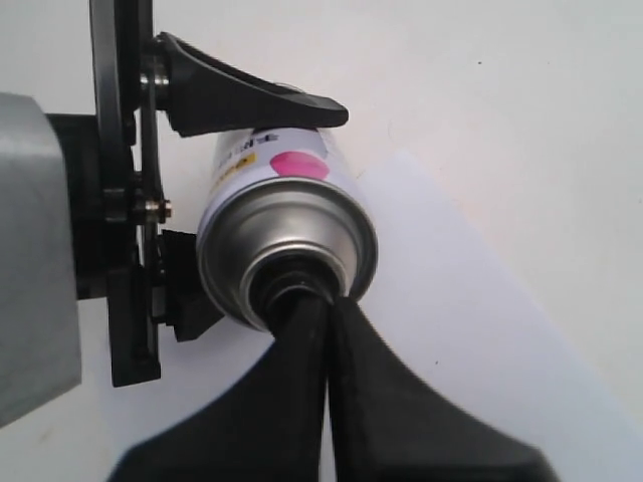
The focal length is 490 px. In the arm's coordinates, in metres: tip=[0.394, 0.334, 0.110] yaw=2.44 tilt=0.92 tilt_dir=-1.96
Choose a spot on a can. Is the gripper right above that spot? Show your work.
Can: pixel (286, 230)
Where the gripper would land: (419, 421)
Offset right in the image ≈ -0.013 m
Offset up in the image ≈ 0.037 m
Image right, in the arm's axes = (cos(yaw), sin(yaw)) = (cos(2.44), sin(2.44)) = (-0.764, 0.645)
Image up, in the arm's axes = (-sin(yaw), cos(yaw)) = (-0.645, -0.764)
Move = offset right · image right + offset up · image up = -0.013 · (-0.764, 0.645) + 0.037 · (-0.645, -0.764) = (-0.014, -0.037) m
Goal = tip + move = (0.394, 0.334) + (-0.014, -0.037) = (0.380, 0.297) m
Length of the move = √((-0.014)² + (-0.037)²) = 0.040 m
Lined up (within 0.02 m)? 0.040 ≥ 0.02, so no
